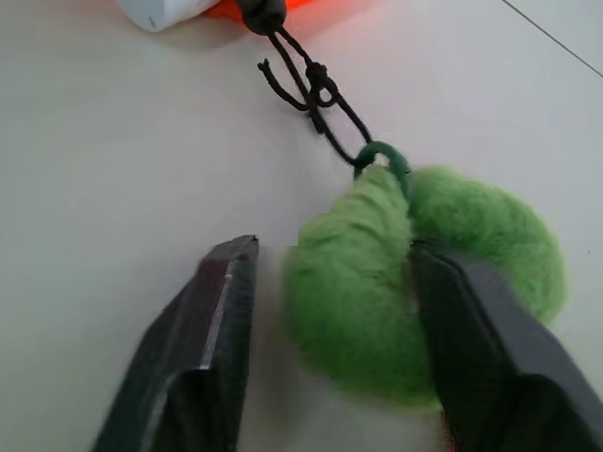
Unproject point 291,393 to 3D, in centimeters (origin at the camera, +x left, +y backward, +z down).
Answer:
(0.2, -9.0, 3.8)

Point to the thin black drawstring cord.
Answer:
(308, 87)

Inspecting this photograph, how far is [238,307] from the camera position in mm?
74

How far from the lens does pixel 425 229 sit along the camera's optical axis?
104mm

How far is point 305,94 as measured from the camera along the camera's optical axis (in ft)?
0.460

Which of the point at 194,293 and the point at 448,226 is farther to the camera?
the point at 448,226

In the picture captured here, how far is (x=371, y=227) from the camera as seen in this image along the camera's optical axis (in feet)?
0.306

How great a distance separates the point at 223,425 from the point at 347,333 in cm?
2.9

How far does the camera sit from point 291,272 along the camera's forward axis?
93mm

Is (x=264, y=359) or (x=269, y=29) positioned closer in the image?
(x=264, y=359)

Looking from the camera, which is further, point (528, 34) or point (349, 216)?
point (528, 34)

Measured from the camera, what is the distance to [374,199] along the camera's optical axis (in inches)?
3.86

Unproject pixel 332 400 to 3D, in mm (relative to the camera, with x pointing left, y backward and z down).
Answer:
(-7, -92, 40)

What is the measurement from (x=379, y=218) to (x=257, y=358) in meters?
0.043

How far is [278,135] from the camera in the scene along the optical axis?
0.438 feet

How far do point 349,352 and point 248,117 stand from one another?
8.7cm

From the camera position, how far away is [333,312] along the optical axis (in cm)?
8.2

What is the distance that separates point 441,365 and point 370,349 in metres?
0.014
